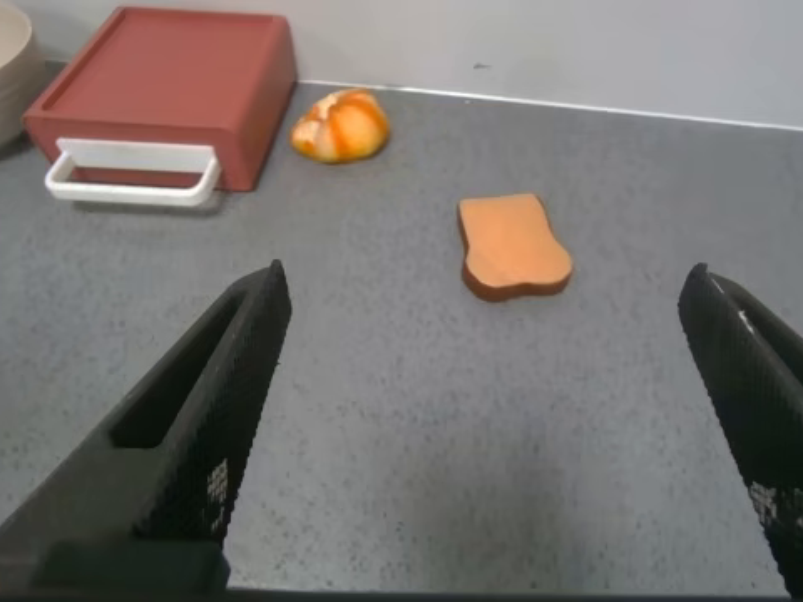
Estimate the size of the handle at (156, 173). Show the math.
True size: about 15.5 cm
Edges: (51, 168), (218, 177)
Size in pixels = sqrt((218 - 51)^2 + (177 - 168)^2) = 167 px
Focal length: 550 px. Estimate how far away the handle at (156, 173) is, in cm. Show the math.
Depth = focal length * true size / size in pixels = 550 * 15.5 / 167 = 51.0 cm
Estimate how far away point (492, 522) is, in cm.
37.0
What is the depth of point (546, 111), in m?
0.659
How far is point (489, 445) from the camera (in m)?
0.403
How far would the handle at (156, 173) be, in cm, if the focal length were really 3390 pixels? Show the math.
Depth = focal length * true size / size in pixels = 3390 * 15.5 / 167 = 314.6 cm
